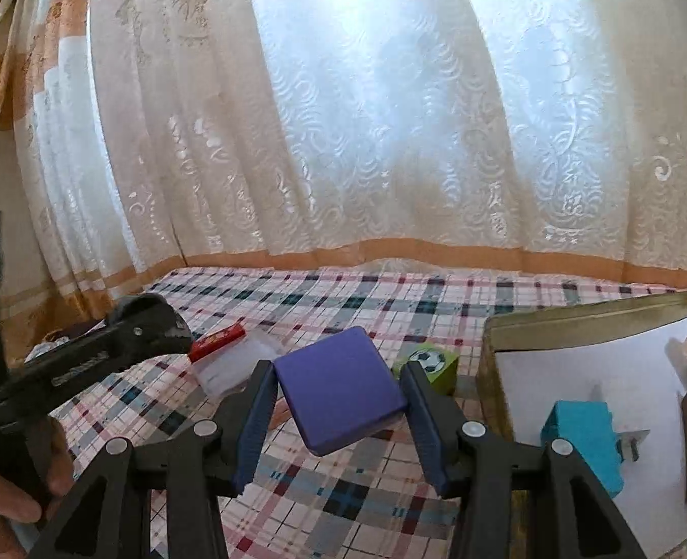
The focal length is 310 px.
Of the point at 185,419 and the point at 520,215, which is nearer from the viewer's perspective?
the point at 185,419

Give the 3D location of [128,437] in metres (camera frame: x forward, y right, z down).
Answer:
(0.206, -0.194, 0.142)

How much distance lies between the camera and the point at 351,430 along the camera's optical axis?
94 millimetres

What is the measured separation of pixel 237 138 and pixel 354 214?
199mm

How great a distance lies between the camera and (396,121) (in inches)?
13.38

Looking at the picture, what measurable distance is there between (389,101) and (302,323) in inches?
11.13

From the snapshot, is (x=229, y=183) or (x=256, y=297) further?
(x=229, y=183)

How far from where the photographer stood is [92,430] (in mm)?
210

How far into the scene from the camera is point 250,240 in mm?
493

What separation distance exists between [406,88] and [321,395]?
33.8 cm

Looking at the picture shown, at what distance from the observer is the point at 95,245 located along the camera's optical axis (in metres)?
0.588

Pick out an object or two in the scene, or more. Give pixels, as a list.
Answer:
- green cube (430, 370)

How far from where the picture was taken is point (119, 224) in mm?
596

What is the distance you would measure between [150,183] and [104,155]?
0.142 meters

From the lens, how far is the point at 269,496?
0.159 meters

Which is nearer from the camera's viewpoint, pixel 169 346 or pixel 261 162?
pixel 169 346

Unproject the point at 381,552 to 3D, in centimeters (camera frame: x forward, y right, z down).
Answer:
(11.8, 2.1, 14.5)

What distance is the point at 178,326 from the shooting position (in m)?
0.192
